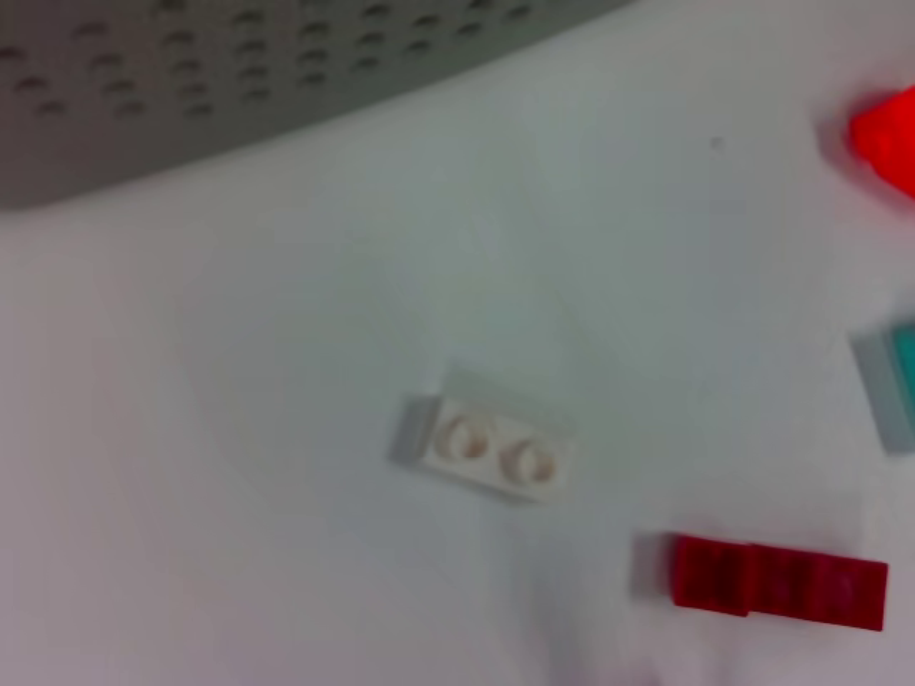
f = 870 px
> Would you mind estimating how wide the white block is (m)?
Looks like 0.015 m.
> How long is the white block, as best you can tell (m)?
Estimated 0.031 m.
